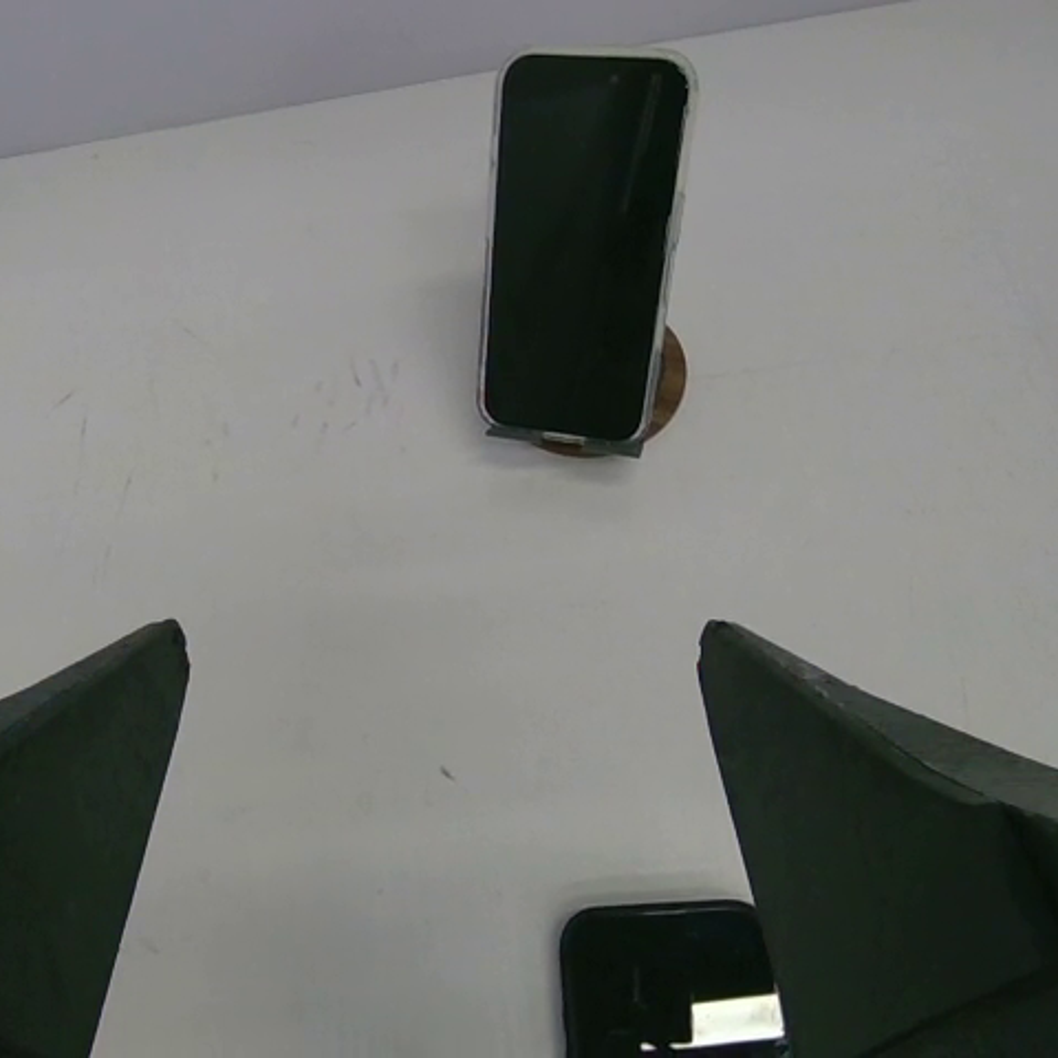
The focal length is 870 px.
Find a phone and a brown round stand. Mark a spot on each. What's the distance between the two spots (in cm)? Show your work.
Phone: pixel (589, 122), depth ≈ 32.3 cm
Brown round stand: pixel (677, 380), depth ≈ 41.1 cm
Offset in the image plane ≈ 9.8 cm
Depth offset = 41.1 − 32.3 = 8.8 cm
Total distance = √(offset in the image plane² + depth offset²) = √(9.8² + 8.8²) = 13.2 cm
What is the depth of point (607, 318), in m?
0.350
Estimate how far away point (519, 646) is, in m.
0.365
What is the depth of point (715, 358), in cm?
41.9
